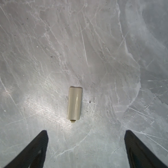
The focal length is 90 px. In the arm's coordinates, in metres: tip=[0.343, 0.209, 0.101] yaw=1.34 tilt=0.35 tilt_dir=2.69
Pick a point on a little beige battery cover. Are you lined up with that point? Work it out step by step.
Little beige battery cover: at (74, 104)
Where the gripper would land: (82, 103)
Gap right in the picture: about -0.016 m
Gap up in the picture: about 0.000 m
Picture right, in the arm's axes = (cos(yaw), sin(yaw)) = (cos(1.34), sin(1.34)) = (0.229, 0.973)
Picture up, in the arm's axes = (-sin(yaw), cos(yaw)) = (-0.973, 0.229)
Move = gap right * picture right + gap up * picture up = -0.016 * (0.229, 0.973) + 0.000 * (-0.973, 0.229) = (-0.004, -0.016) m
Goal = tip + move = (0.343, 0.209) + (-0.004, -0.016) = (0.339, 0.193) m
Distance to move = sqrt((-0.004)^2 + (-0.016)^2) = 0.016 m
Lined up (within 0.02 m)? 0.016 < 0.02, so yes
